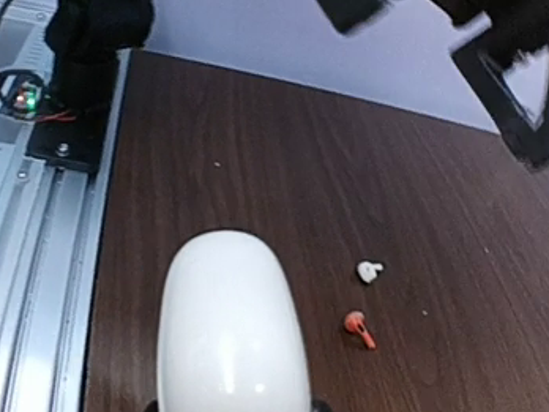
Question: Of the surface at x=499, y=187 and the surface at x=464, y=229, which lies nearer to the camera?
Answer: the surface at x=464, y=229

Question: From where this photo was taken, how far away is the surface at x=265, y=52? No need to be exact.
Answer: 72 centimeters

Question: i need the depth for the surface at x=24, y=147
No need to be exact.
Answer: 44 centimeters

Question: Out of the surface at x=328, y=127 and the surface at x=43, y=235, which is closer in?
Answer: the surface at x=43, y=235

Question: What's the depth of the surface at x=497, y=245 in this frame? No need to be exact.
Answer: 59 centimeters

